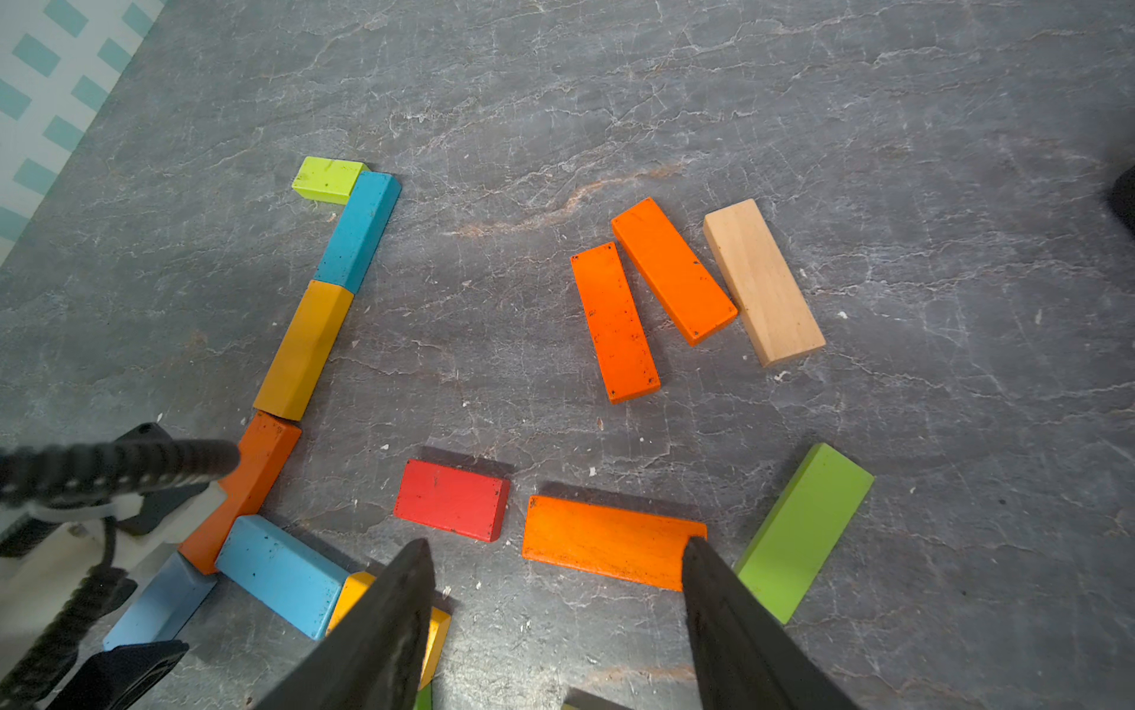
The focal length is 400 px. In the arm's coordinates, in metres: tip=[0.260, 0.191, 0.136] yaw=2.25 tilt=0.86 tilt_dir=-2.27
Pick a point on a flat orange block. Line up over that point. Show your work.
Flat orange block: at (609, 549)
Where the gripper would land: (609, 541)
Gap right in the picture ≈ 0.000 m
Gap up in the picture ≈ -0.004 m
Picture right, in the arm's axes = (cos(yaw), sin(yaw)) = (cos(2.25), sin(2.25)) = (-0.628, 0.778)
Picture up, in the arm's axes = (-sin(yaw), cos(yaw)) = (-0.778, -0.628)
Move = gap right × picture right + gap up × picture up = 0.000 × (-0.628, 0.778) + (-0.004) × (-0.778, -0.628) = (0.003, 0.003) m
Goal = tip + move = (0.260, 0.191) + (0.003, 0.003) = (0.263, 0.194) m
Distance to move = √(0.003² + 0.003²) = 0.004 m
Lined up to begin with (within 0.02 m)? 0.004 < 0.02, so yes
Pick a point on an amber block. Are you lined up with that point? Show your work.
Amber block: at (303, 350)
Where the gripper would land: (609, 541)
Gap right in the picture ≈ -0.206 m
Gap up in the picture ≈ 0.107 m
Picture right, in the arm's axes = (cos(yaw), sin(yaw)) = (cos(2.25), sin(2.25)) = (-0.628, 0.778)
Picture up, in the arm's axes = (-sin(yaw), cos(yaw)) = (-0.778, -0.628)
Move = gap right × picture right + gap up × picture up = -0.206 × (-0.628, 0.778) + 0.107 × (-0.778, -0.628) = (0.046, -0.227) m
Goal = tip + move = (0.260, 0.191) + (0.046, -0.227) = (0.306, -0.036) m
Distance to move = √(0.046² + (-0.227)²) = 0.232 m
Lined up (within 0.02 m)? 0.232 ≥ 0.02, so no
